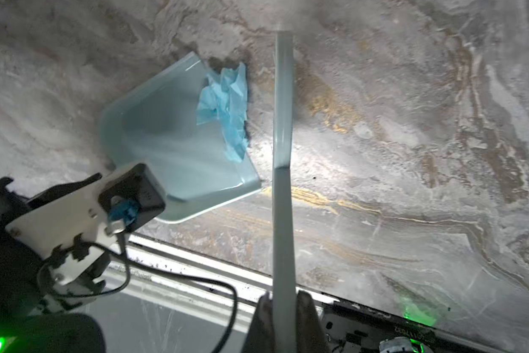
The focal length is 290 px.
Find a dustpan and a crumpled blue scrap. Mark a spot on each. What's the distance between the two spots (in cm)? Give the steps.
Dustpan: pixel (154, 130), depth ≈ 27.9 cm
Crumpled blue scrap: pixel (226, 112), depth ≈ 25.7 cm
Difference across the image ≈ 7.5 cm
Depth difference = 27.9 - 25.7 = 2.2 cm
Distance = √(difference across the image² + depth difference²) = √(7.5² + 2.2²) = 7.8 cm
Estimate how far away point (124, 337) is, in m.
0.39
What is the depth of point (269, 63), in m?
0.24
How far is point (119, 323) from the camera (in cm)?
38.0
